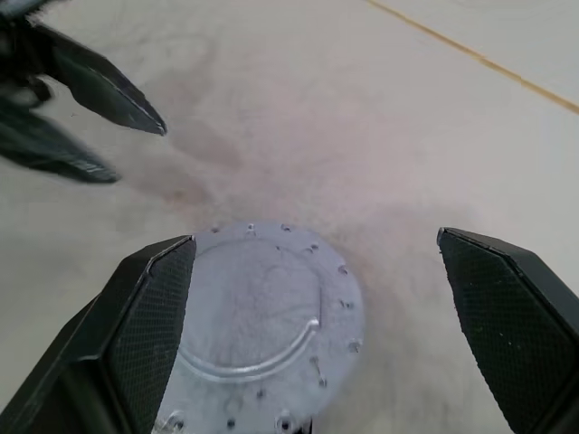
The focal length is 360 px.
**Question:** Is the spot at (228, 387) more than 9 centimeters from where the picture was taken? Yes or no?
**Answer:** Yes.

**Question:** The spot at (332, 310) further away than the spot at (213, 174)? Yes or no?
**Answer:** No.

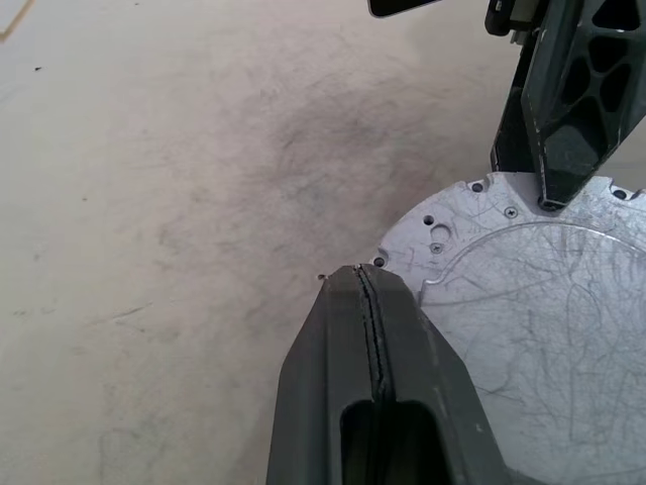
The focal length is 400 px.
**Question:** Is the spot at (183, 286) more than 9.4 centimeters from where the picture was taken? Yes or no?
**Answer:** Yes.

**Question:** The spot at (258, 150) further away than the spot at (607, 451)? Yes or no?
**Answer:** Yes.

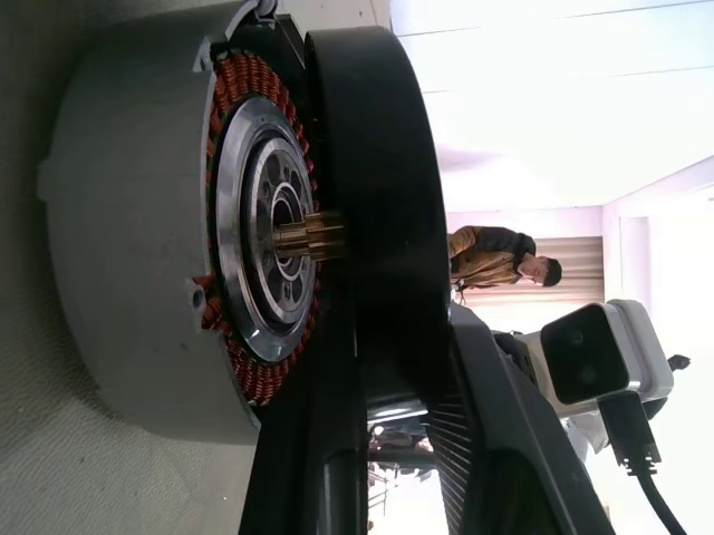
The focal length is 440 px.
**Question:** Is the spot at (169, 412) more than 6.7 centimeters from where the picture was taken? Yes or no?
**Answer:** Yes.

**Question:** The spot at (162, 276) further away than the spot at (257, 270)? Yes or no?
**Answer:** No.

